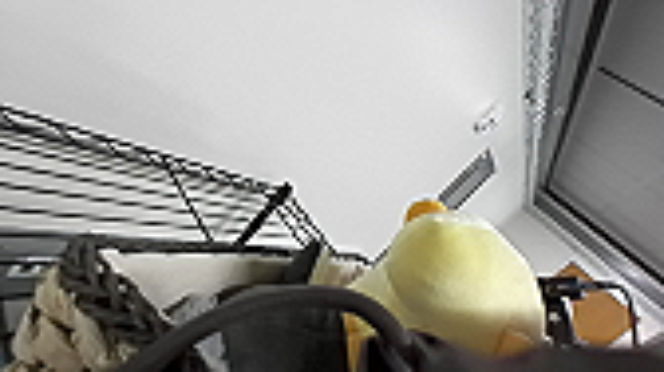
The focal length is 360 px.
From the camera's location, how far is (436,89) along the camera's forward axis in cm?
101.1

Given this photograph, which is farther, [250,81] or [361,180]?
[361,180]

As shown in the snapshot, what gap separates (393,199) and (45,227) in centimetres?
115.8

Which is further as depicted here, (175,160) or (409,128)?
(409,128)

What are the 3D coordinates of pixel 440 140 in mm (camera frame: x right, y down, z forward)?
(416, -204, 1301)

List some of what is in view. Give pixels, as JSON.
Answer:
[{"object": "yellow plush", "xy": [456, 282]}, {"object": "black loop handle", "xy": [290, 306]}, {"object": "wire tier", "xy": [120, 180]}]

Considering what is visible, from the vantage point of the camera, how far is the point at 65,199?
0.537 metres

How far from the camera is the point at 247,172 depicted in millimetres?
754

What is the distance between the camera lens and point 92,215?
58.1 cm

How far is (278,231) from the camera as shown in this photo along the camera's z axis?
103.2 cm

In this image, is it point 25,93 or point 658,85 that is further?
point 658,85

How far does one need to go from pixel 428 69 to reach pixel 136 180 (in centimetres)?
72.6

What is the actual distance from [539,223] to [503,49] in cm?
365.6

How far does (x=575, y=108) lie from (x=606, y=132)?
0.837ft

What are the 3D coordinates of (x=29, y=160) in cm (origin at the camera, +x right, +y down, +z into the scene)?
(-39.5, -4.7, 46.6)

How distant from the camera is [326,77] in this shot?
2.292 ft

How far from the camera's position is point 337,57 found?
67.9 centimetres

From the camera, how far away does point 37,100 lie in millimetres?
430
